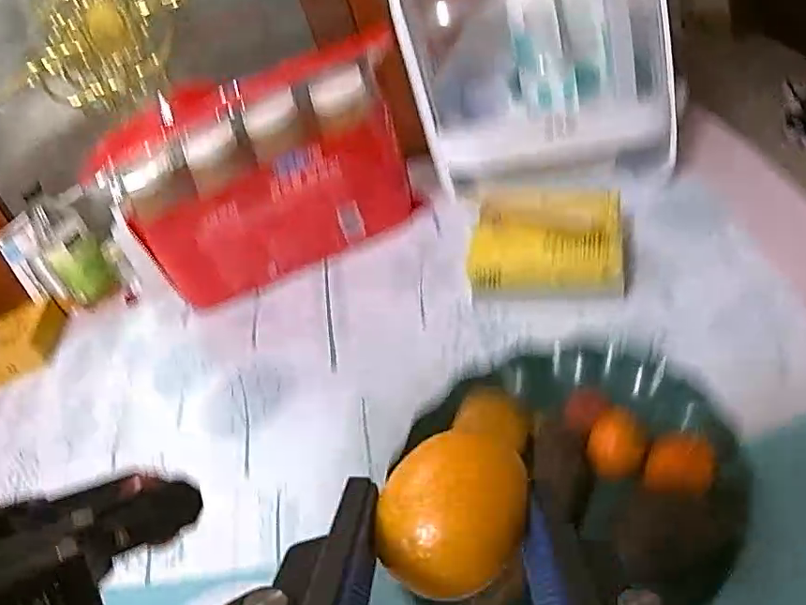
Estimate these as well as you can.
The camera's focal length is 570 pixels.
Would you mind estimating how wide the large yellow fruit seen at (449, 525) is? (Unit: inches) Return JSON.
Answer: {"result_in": 1}
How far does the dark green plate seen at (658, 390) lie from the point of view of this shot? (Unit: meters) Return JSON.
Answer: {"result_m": 0.39}
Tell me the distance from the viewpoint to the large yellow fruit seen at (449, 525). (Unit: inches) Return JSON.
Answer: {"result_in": 4}
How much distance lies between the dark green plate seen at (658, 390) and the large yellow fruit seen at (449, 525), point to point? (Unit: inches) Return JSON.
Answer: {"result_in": 13}
